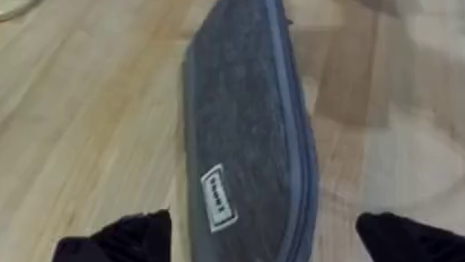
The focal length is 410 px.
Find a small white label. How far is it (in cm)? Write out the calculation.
Location: (222, 215)
Endpoints: (208, 171), (225, 227)
Apparent size = sqrt((225 - 208)^2 + (227 - 171)^2) = 59 px
Real size ≈ 3.8 cm
Depth = focal length * real size / apparent size = 410 * 3.8 / 59 = 26.4 cm
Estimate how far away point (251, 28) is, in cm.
26.3
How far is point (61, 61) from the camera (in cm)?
35.3
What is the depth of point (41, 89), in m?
0.335
